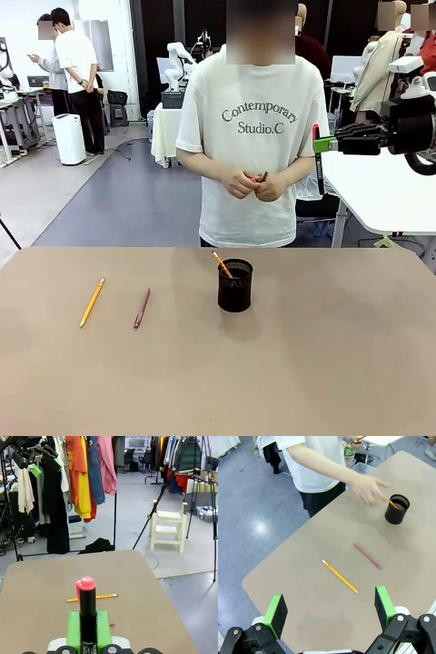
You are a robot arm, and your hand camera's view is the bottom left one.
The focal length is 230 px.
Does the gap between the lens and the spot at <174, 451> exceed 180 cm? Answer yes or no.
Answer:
Yes.
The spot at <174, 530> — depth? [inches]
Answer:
About 117.5 in from the camera.
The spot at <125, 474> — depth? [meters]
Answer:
Close to 7.093 m.
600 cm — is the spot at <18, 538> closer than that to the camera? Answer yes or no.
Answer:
Yes.
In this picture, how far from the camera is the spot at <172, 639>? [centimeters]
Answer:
62.2 cm or so.
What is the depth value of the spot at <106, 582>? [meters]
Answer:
0.865 m, roughly.
